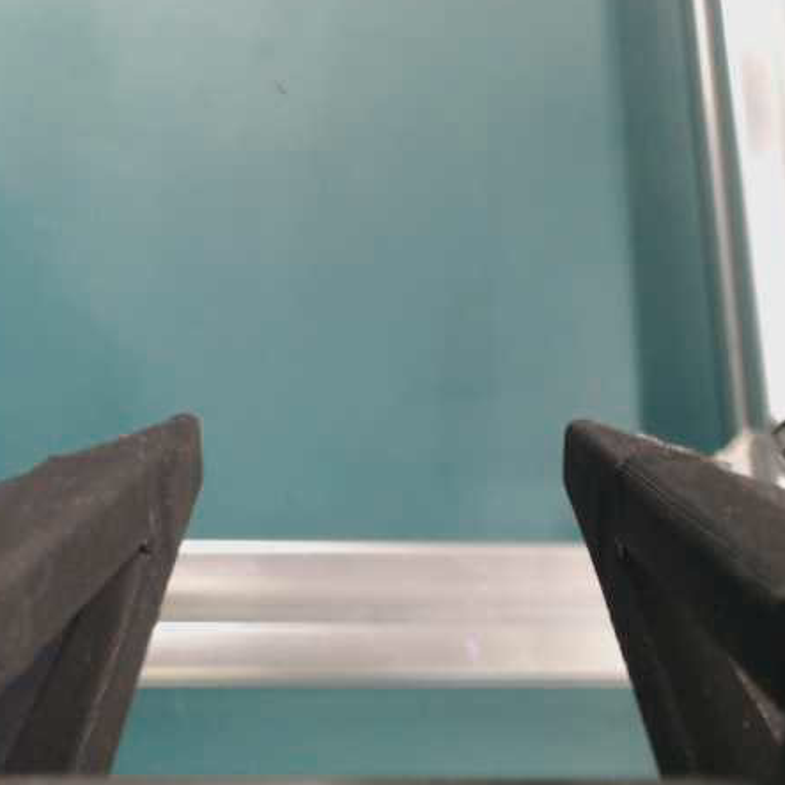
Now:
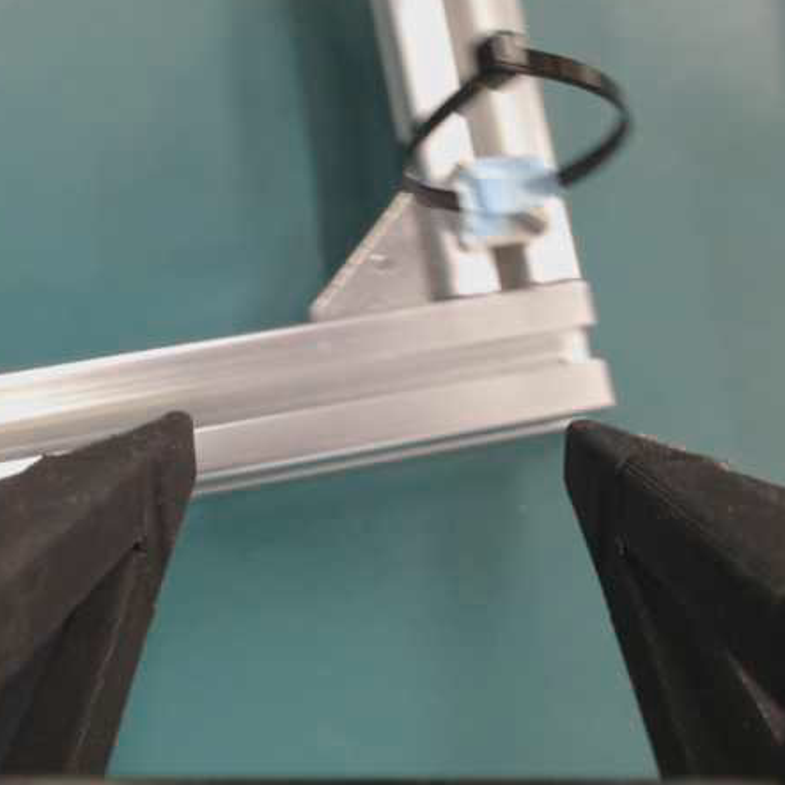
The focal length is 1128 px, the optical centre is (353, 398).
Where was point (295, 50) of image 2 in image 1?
[636, 283]
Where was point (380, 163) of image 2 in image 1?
[704, 400]
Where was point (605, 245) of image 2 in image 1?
out of view
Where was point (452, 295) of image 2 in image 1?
hidden
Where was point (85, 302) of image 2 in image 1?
[421, 484]
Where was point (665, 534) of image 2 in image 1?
on the gripper
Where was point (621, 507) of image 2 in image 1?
on the gripper
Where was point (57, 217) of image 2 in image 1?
[405, 401]
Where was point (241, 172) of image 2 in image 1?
[576, 387]
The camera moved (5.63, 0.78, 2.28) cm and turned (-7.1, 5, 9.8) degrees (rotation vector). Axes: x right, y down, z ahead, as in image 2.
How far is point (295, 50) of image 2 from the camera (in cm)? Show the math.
Match in image 1: (636, 283)
Lens distortion: small
With the camera's turn undone = (636, 283) rotated by (7.1, -5, -9.8) degrees = (503, 104)
Parallax in x = 503 - 295 = 208 px
Pixels from centre = 503 - 353 = 150 px
Depth = (focal length · move right - pixels from centre · move ahead) / parallax = (1128 · 5.63 - 150 · 2.28) / 208 = (6350.64 - 342) / 208 = 6008.64 / 208 = 28.9 cm
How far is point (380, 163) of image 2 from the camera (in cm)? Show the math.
Match in image 1: (704, 400)
Lens distortion: small
With the camera's turn undone = (704, 400) rotated by (7.1, -5, -9.8) degrees = (586, 211)
Parallax in x = 586 - 380 = 206 px
Pixels from centre = 586 - 353 = 233 px
Depth = (focal length · move right - pixels from centre · move ahead) / parallax = (1128 · 5.63 - 233 · 2.28) / 206 = (6350.64 - 531.24) / 206 = 5819.4 / 206 = 28.2 cm
